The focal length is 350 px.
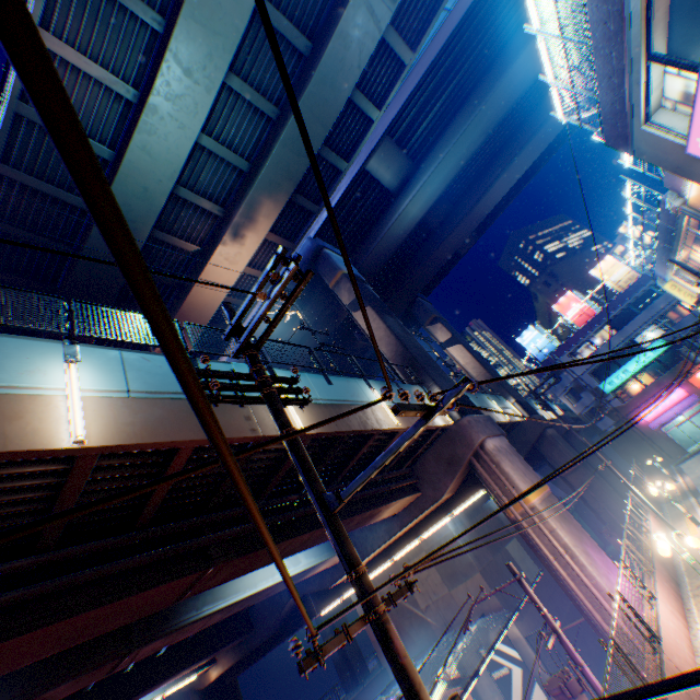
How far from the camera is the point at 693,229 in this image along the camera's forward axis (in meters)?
21.8

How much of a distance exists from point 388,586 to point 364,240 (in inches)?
1124

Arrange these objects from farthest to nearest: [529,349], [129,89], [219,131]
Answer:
[529,349] → [219,131] → [129,89]

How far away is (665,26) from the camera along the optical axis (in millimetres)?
8562

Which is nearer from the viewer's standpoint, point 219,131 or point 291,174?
point 219,131

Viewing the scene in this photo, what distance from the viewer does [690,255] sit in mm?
24828

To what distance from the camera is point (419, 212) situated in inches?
1069

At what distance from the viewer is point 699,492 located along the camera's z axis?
2206 cm

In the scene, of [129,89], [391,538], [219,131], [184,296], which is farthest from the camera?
[184,296]

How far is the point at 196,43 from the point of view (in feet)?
43.5

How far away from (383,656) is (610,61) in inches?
1504

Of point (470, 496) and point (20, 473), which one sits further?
point (470, 496)

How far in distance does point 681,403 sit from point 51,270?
5312 centimetres

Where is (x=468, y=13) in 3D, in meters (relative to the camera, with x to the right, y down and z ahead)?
(6.80, -19.26, 20.05)

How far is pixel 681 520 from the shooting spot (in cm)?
1891

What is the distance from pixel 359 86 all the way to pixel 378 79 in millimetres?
1223

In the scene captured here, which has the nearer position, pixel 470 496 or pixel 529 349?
pixel 470 496

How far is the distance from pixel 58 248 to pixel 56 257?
0.83 metres

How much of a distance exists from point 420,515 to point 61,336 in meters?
21.0

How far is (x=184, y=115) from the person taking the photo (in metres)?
14.6

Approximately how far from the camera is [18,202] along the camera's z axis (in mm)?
15328

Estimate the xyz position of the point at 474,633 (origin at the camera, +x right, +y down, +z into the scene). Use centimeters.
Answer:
(869, 1987, 2450)

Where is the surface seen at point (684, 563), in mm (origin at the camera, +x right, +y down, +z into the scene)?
(13574, 8687, 14219)
